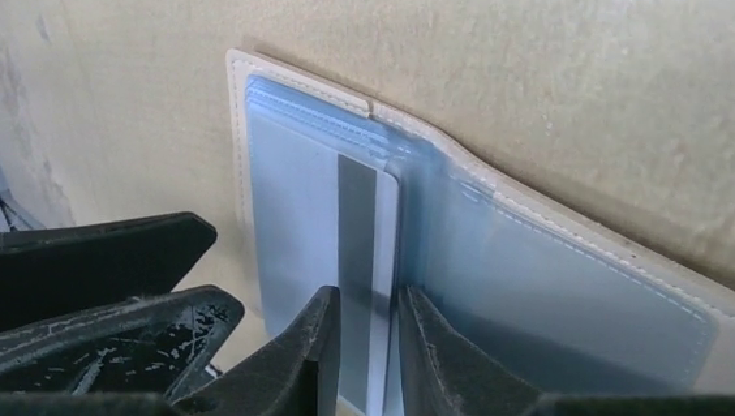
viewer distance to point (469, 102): 120 millimeters
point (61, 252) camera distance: 177 millimeters
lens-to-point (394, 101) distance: 136 millimeters
